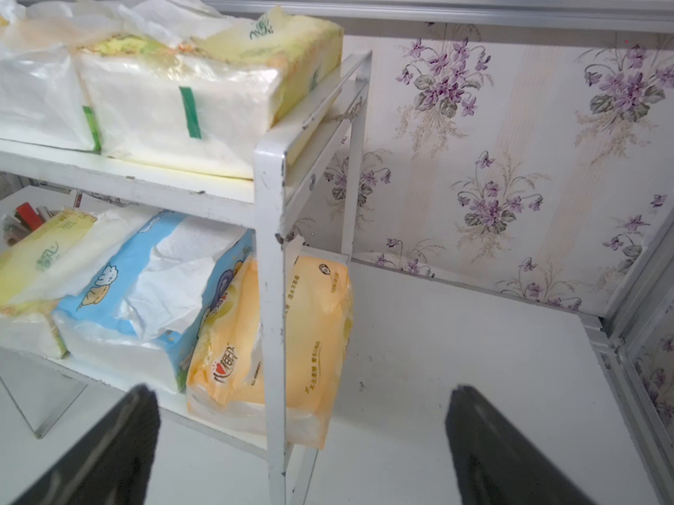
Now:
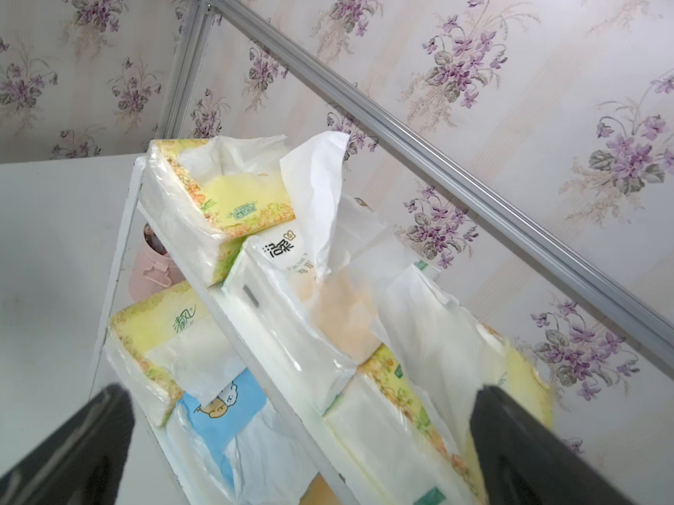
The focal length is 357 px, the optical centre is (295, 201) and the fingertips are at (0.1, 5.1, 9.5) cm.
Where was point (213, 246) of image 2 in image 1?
out of view
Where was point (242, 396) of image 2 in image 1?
[123, 270]
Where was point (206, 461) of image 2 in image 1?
[100, 334]
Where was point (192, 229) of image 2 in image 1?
out of view
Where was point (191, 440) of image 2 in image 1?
[81, 331]
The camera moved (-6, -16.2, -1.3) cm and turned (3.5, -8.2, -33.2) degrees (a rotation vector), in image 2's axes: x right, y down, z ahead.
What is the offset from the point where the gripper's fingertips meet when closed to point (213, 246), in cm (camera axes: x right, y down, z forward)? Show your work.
Match in image 1: out of view, so can't triangulate
Depth ≈ 21.1 cm
Right of the camera ≈ -4.9 cm
Down from the camera ≈ 2.5 cm
From the fingertips = (right, down, depth) - fingertips = (-4.9, 2.5, 21.1) - (0.1, 5.1, 9.5) = (-5.0, -2.6, 11.6) cm
Would closing now pinch that exact spot? no
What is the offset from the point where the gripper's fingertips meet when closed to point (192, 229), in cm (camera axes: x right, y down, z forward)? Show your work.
Match in image 1: out of view, so can't triangulate
Depth ≈ 21.7 cm
Right of the camera = (x - centre x) * depth / focal length = (192 - 295) * 21.7 / 357 = -6.3 cm
Down from the camera = (y - centre y) * depth / focal length = (229 - 201) * 21.7 / 357 = 1.7 cm
From the fingertips = (right, down, depth) - fingertips = (-6.3, 1.7, 21.7) - (0.1, 5.1, 9.5) = (-6.4, -3.4, 12.2) cm
Would closing now pinch that exact spot? no
